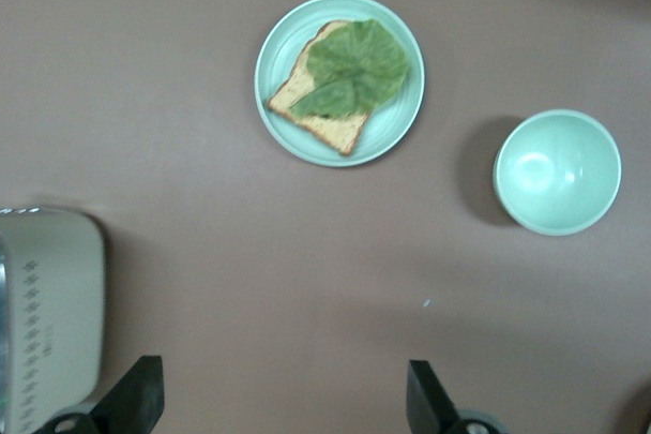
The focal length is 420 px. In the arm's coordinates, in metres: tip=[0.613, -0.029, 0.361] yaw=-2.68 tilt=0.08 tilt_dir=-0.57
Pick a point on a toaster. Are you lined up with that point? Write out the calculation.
Toaster: at (35, 295)
Where the gripper would land: (316, 269)
Gap right in the picture ≈ -0.268 m
Gap up in the picture ≈ -0.005 m
Picture right, in the arm's axes = (cos(yaw), sin(yaw)) = (cos(-2.68), sin(-2.68)) = (-0.895, -0.445)
Picture up, in the arm's axes = (-sin(yaw), cos(yaw)) = (0.445, -0.895)
Move = gap right · picture right + gap up · picture up = -0.268 · (-0.895, -0.445) + (-0.005) · (0.445, -0.895) = (0.238, 0.124) m
New position = tip + move = (0.613, -0.029) + (0.238, 0.124) = (0.851, 0.095) m
Distance to move = √(0.238² + 0.124²) = 0.268 m
Lined up (within 0.02 m)? 0.268 ≥ 0.02, so no
